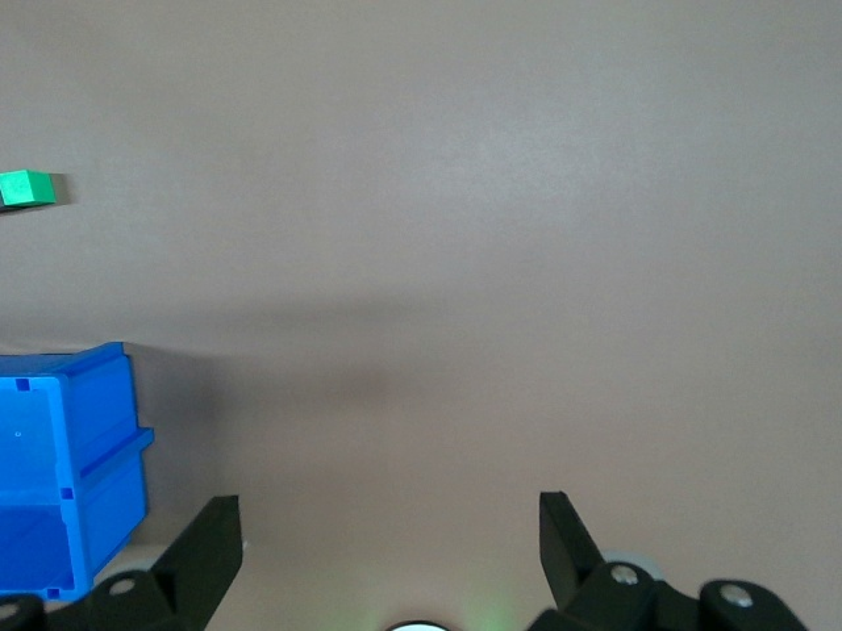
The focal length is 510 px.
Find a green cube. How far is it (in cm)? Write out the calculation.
Pixel: (21, 187)
Endpoints: (25, 170), (28, 205)
Apparent span = √((28 − 25)² + (205 − 170)²) = 35 px
Real span ≈ 3.8 cm
Distance from the camera = focal length × real span / apparent span = 510 × 3.8 / 35 = 55.4 cm
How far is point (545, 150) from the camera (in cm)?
57.6
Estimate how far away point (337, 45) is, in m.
0.562
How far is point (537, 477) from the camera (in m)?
0.656
